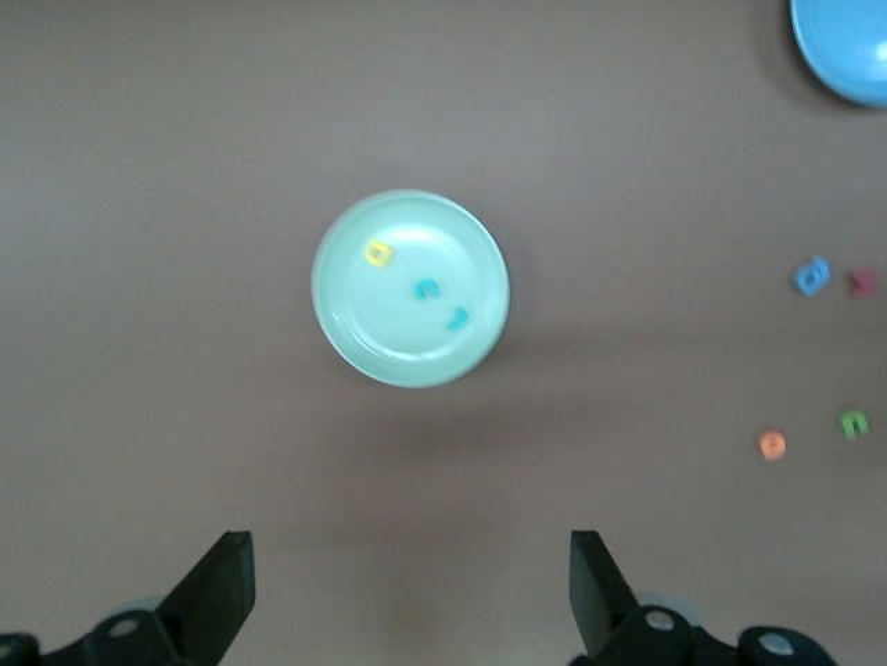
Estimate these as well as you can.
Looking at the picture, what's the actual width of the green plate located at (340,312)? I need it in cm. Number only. 20.1
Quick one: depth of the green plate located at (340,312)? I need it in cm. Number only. 56.0
